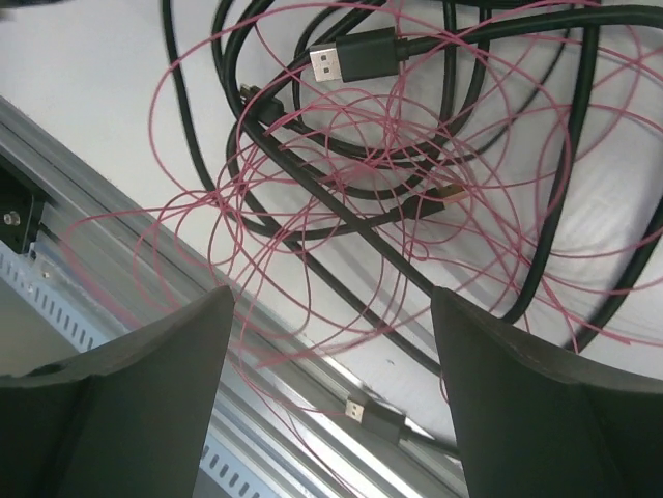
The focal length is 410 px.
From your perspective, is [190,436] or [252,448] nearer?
[190,436]

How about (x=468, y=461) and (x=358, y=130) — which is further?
(x=358, y=130)

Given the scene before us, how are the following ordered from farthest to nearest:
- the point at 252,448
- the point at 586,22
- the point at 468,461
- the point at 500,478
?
the point at 252,448 → the point at 586,22 → the point at 468,461 → the point at 500,478

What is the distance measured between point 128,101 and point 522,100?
263mm

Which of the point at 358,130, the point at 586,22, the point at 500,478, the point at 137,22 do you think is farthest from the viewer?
the point at 137,22

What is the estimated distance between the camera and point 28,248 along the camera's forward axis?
0.368 metres

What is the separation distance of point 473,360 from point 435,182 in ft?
0.421

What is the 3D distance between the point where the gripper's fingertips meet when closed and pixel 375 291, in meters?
0.098

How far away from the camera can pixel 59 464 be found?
6.1 centimetres

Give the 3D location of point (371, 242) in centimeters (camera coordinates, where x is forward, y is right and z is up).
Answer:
(21.3, 2.0, 0.6)

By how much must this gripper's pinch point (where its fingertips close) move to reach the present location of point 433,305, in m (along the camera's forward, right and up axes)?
(0.007, 0.040, -0.002)

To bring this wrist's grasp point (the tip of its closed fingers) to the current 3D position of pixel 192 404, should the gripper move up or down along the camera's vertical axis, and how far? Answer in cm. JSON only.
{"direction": "down", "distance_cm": 2.3}

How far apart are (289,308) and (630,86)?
0.711ft

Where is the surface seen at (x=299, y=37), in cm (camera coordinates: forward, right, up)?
(23.1, -1.9, 12.5)

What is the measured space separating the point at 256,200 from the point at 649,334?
0.743ft

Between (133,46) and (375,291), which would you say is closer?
(375,291)

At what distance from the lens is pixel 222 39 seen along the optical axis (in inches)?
9.86

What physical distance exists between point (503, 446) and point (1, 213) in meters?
0.441

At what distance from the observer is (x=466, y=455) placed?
4.48 inches

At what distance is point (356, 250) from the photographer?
0.799ft

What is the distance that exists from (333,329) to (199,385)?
150 mm

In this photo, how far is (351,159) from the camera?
232 millimetres

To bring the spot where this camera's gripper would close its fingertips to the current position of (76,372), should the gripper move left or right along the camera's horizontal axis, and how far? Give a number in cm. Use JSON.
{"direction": "left", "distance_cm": 4.6}

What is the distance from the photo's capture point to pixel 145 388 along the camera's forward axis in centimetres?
8.4

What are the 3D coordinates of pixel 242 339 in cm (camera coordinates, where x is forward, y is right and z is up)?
(29.5, -6.6, -6.2)

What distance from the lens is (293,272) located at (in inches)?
10.43

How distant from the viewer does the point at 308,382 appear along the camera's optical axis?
279mm
